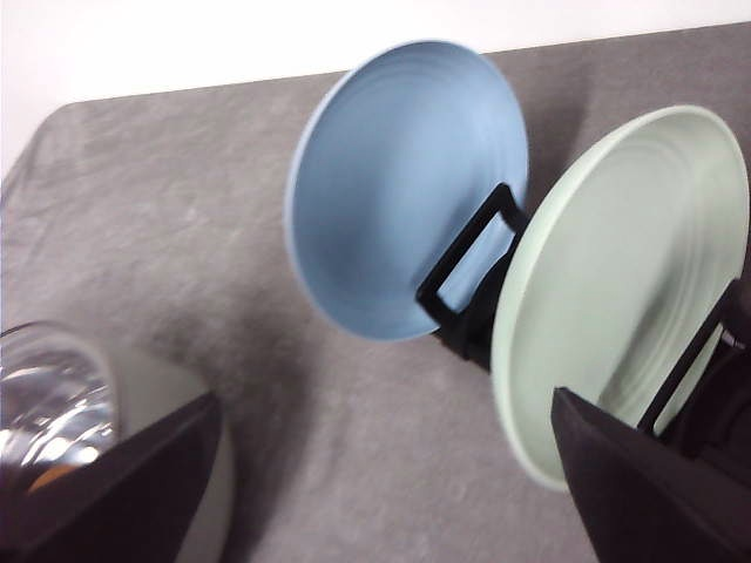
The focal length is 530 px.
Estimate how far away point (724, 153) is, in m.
0.280
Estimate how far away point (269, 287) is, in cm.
52.0
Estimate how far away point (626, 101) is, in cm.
45.7
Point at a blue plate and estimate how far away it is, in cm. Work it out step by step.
Pixel: (411, 141)
Edge pixels: (317, 306), (484, 59)
Apparent size = sqrt((484 - 317)**2 + (306 - 59)**2) = 298 px
Physical size ~ 19.2 cm
Distance from the camera = focal length * physical size / apparent size = 530 * 19.2 / 298 = 34.1 cm
